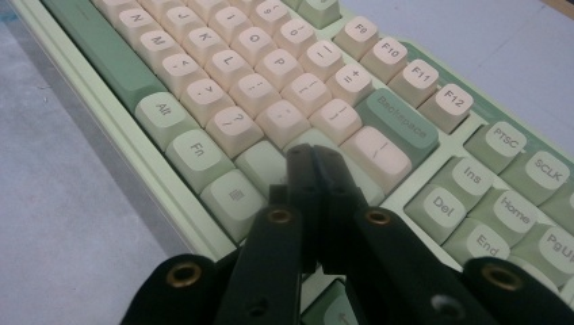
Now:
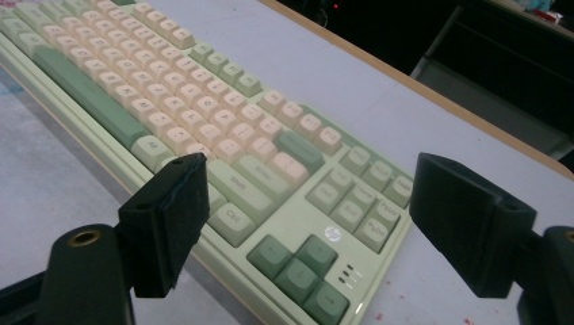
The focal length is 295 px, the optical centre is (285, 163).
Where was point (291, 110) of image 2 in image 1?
[389, 51]
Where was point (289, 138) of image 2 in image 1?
[382, 102]
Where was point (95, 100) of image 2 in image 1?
[89, 34]
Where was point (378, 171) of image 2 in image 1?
[541, 169]
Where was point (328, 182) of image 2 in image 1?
[447, 185]
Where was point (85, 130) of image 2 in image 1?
[76, 80]
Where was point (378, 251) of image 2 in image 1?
out of view
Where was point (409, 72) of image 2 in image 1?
out of view
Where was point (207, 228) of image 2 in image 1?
hidden
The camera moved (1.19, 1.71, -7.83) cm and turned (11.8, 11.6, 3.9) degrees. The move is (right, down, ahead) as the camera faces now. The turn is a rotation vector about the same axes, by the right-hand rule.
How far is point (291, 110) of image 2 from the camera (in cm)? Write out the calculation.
In image 1: (389, 51)
Lens distortion: small
Without the rotation = (389, 51) rotated by (-11.8, -11.6, -3.9) degrees = (317, 116)
Disparity in x = 317 − 291 = 26 px
Pixels from centre = 317 − 285 = 32 px
Depth = (focal length × move right − pixels from centre × move ahead) ÷ disparity = (295 × 1.19 − 32 × (-7.83)) ÷ 26 = (351.05 − (-250.56)) ÷ 26 = 601.61 ÷ 26 = 23.1 cm
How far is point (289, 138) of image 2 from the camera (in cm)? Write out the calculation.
In image 1: (382, 102)
Lens distortion: small
Without the rotation = (382, 102) rotated by (-11.8, -11.6, -3.9) degrees = (316, 161)
Disparity in x = 316 − 289 = 27 px
Pixels from centre = 316 − 285 = 31 px
Depth = (focal length × move right − pixels from centre × move ahead) ÷ disparity = (295 × 1.19 − 31 × (-7.83)) ÷ 27 = (351.05 − (-242.73)) ÷ 27 = 593.78 ÷ 27 = 22.0 cm
